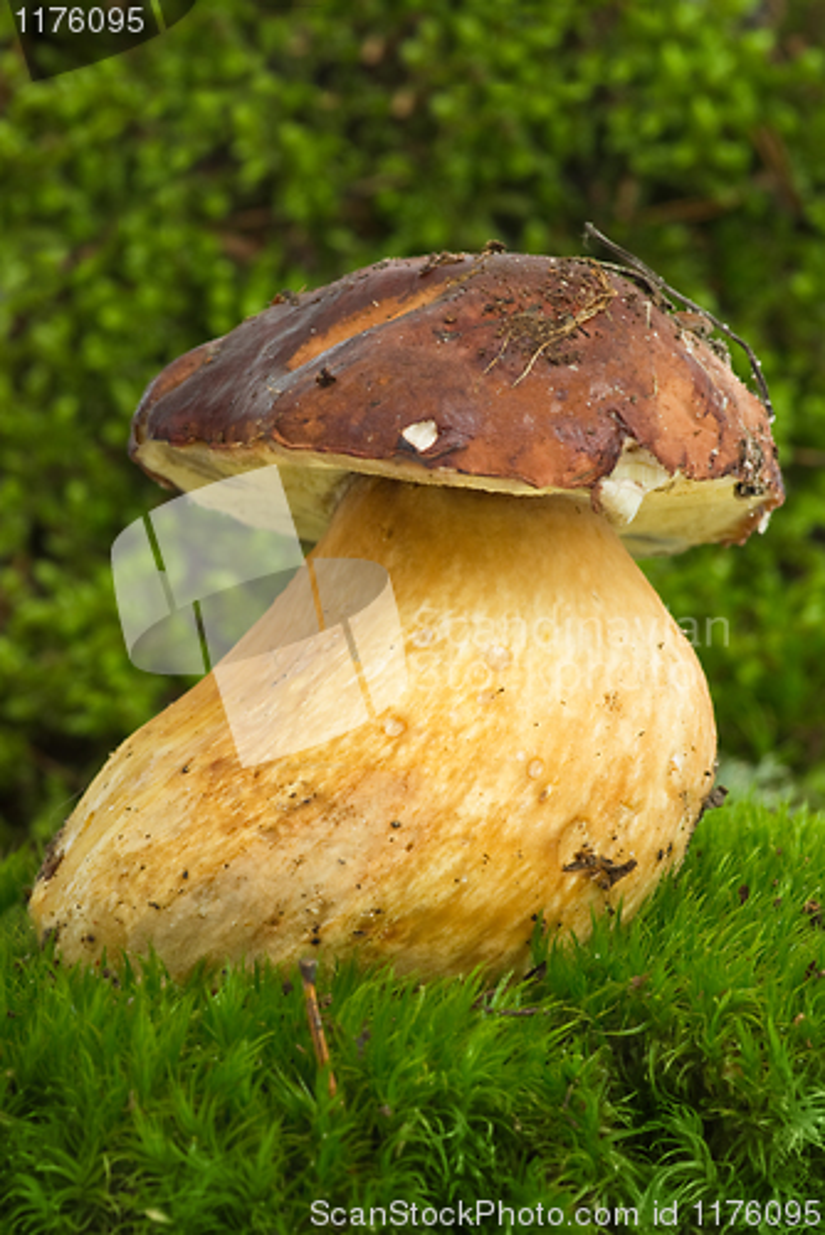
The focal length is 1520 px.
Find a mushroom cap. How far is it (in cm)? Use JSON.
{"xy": [475, 396], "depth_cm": 20.4}
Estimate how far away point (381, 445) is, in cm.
20.2
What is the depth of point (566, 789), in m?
0.224
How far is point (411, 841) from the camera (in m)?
0.217
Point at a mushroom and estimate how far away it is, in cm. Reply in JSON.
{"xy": [490, 621], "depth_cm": 23.0}
